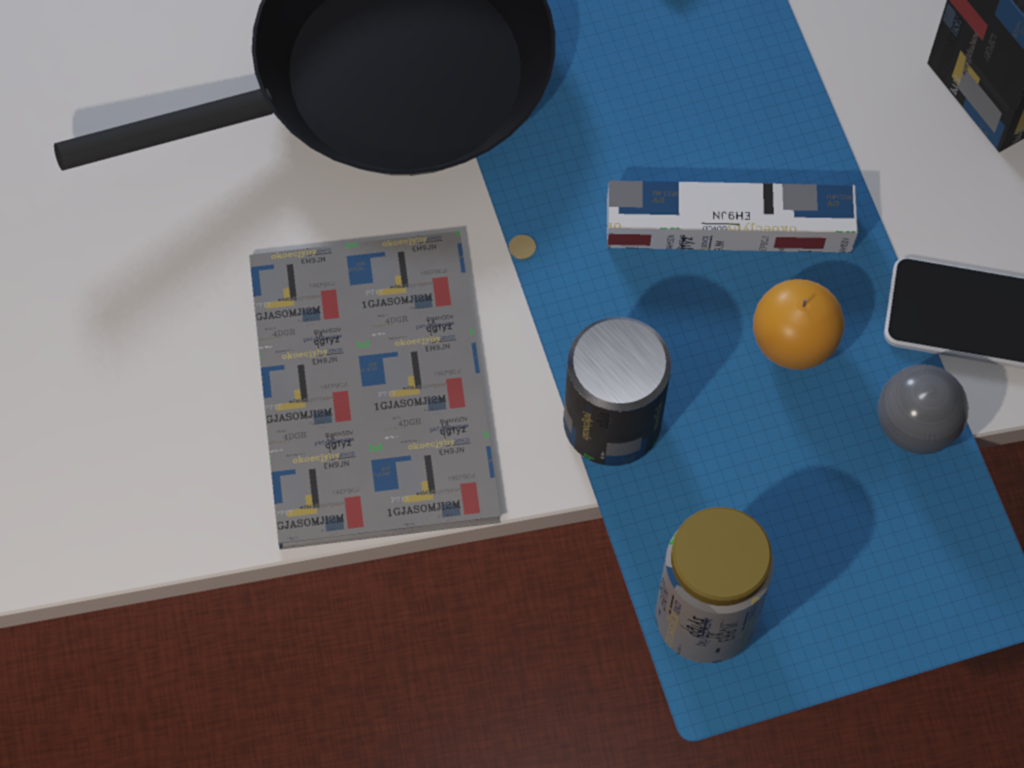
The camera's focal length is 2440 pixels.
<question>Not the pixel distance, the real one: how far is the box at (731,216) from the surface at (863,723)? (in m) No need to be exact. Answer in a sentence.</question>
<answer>The distance of the box at (731,216) from the surface at (863,723) is about 0.7 m.</answer>
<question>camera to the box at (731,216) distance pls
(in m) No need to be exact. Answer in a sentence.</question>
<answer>The z-distance from the camera to the box at (731,216) is 1.9 m.</answer>
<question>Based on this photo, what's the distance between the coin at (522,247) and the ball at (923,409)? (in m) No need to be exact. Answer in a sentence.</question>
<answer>In the real scene, the coin at (522,247) and the ball at (923,409) are separated by 0.3 m, point to point.</answer>
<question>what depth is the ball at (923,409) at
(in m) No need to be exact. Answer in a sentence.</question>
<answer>The estimated depth of the ball at (923,409) from the camera is 1.8 m.</answer>
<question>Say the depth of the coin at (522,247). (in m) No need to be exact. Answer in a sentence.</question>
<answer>Seen from the camera, the coin at (522,247) lies at a depth of 1.9 m.</answer>
